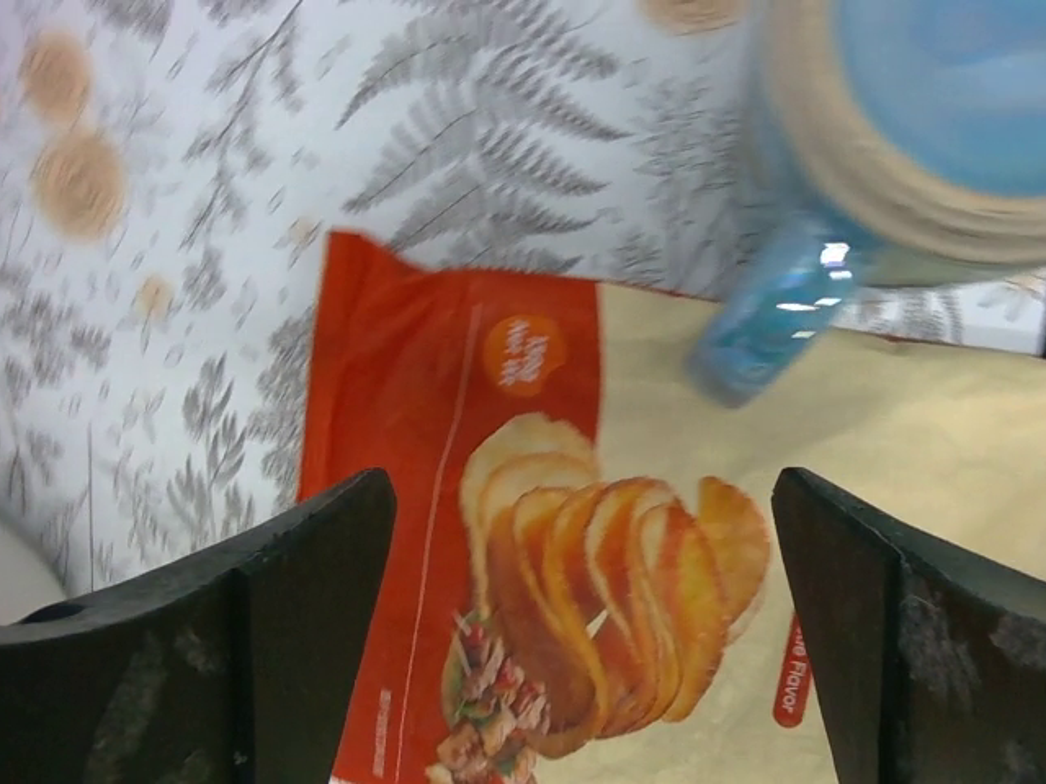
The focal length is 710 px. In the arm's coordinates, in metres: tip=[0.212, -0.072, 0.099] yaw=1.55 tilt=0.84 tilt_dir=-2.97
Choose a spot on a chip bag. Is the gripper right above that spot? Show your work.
Chip bag: pixel (427, 409)
Spot straight below the gripper: (630, 448)
Offset right in the image ≈ -0.066 m
Offset up in the image ≈ 0.012 m
Image right, in the arm's axes = (cos(yaw), sin(yaw)) = (cos(1.55), sin(1.55)) = (0.021, 1.000)
Image up, in the arm's axes = (-sin(yaw), cos(yaw)) = (-1.000, 0.021)
Move = offset right · image right + offset up · image up = -0.066 · (0.021, 1.000) + 0.012 · (-1.000, 0.021) = (-0.013, -0.066) m
Goal = tip + move = (0.212, -0.072) + (-0.013, -0.066) = (0.199, -0.138) m
Distance to move = √((-0.013)² + (-0.066)²) = 0.067 m
Lined up (within 0.02 m)? 0.067 ≥ 0.02, so no
